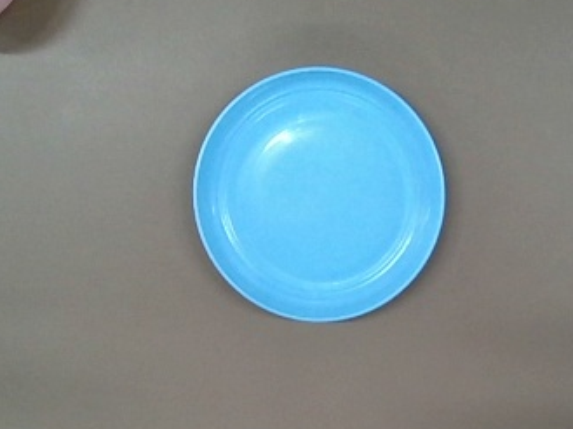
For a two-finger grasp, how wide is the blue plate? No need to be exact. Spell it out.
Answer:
Twenty centimetres
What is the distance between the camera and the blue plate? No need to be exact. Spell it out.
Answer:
Fifty-five centimetres
